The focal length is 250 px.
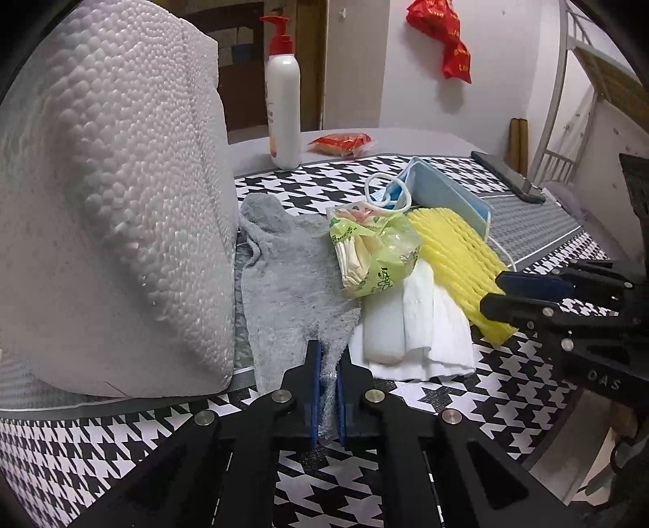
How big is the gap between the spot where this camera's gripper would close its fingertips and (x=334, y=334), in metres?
0.008

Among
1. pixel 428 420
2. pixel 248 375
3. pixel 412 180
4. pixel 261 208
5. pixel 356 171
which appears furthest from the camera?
pixel 356 171

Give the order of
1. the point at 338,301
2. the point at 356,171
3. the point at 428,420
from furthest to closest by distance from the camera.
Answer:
the point at 356,171
the point at 338,301
the point at 428,420

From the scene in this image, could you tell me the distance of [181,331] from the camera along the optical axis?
0.073 meters

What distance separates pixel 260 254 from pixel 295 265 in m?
0.029

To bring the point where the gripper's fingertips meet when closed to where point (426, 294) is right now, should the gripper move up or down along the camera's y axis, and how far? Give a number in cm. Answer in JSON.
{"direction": "up", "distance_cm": 2.7}

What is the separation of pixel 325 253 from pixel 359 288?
2.07 inches

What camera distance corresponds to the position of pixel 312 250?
0.567ft

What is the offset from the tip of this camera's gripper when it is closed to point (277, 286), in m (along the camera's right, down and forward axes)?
(-0.031, -0.032, 0.027)

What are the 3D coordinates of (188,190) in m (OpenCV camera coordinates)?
(-0.051, -0.034, 0.078)

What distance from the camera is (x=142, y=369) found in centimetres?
8.1

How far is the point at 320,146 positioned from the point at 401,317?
11.08 inches

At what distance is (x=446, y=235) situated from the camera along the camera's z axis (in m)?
0.156

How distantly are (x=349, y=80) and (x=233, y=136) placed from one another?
7.183 feet

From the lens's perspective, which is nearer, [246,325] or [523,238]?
[246,325]

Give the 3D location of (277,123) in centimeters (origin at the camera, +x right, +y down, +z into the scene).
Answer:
(-5.4, -17.5, 23.1)

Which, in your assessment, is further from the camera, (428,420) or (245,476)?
(428,420)

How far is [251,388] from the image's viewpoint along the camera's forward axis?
12.3 centimetres

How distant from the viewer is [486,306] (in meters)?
0.131

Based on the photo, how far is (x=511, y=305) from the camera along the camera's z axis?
11.5 centimetres

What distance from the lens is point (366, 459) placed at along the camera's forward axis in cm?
9.9

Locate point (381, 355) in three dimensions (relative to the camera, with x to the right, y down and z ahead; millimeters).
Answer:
(29, 38, 124)

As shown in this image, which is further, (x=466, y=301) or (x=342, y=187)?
(x=342, y=187)

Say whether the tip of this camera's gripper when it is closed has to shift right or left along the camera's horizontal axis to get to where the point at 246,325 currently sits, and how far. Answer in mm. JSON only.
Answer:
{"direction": "left", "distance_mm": 48}

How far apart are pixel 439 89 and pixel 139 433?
1733 millimetres

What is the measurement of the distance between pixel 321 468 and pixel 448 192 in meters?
0.224

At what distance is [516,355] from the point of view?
132 mm
